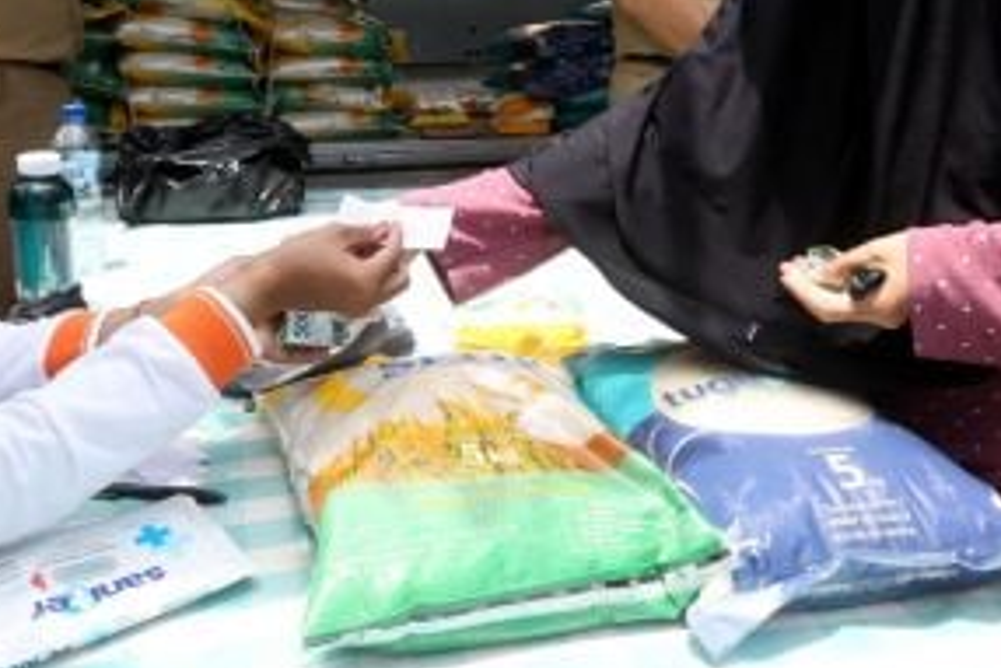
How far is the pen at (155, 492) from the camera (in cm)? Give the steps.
Edge pixels: (101, 490), (226, 498)
True size across the line of sight: about 14.3 cm
Apparent size = sqrt((226 - 101)^2 + (498 - 490)^2) = 125 px
Focal length: about 1170 px
Distance = focal length * true size / apparent size = 1170 * 14.3 / 125 = 133.8 cm
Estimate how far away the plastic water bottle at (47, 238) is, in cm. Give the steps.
Edge pixels: (38, 149), (46, 303)
True size across the line of sight: about 29.5 cm
Apparent size = sqrt((46 - 38)^2 + (303 - 149)^2) = 154 px
Distance = focal length * true size / apparent size = 1170 * 29.5 / 154 = 224.1 cm
